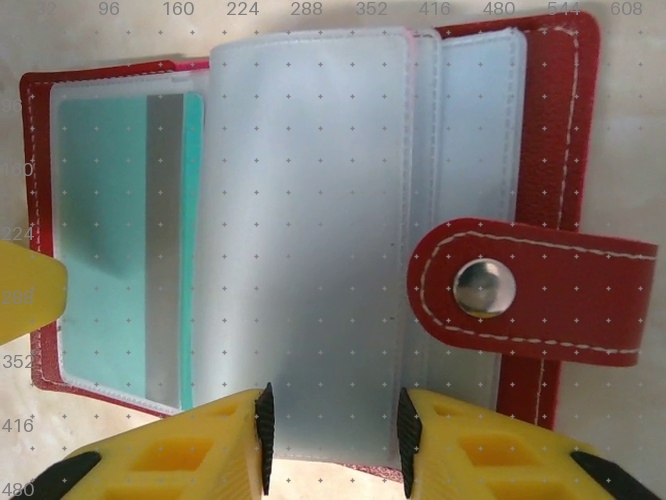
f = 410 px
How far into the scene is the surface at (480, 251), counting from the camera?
0.071m
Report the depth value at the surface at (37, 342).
0.138m
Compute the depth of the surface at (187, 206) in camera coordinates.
0.107m
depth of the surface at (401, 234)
0.084m
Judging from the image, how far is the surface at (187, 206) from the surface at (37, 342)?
0.082m
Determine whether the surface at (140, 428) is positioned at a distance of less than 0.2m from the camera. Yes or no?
Yes
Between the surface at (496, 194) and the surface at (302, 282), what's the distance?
0.044m
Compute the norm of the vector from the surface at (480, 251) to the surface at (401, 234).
0.018m
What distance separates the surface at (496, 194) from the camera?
0.082m
